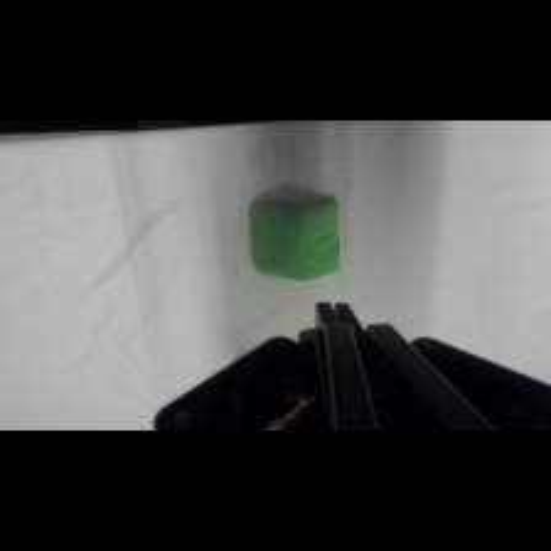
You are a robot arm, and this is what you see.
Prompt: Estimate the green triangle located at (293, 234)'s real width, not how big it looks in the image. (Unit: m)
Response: approximately 0.099 metres

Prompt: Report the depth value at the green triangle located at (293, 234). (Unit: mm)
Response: approximately 306 millimetres

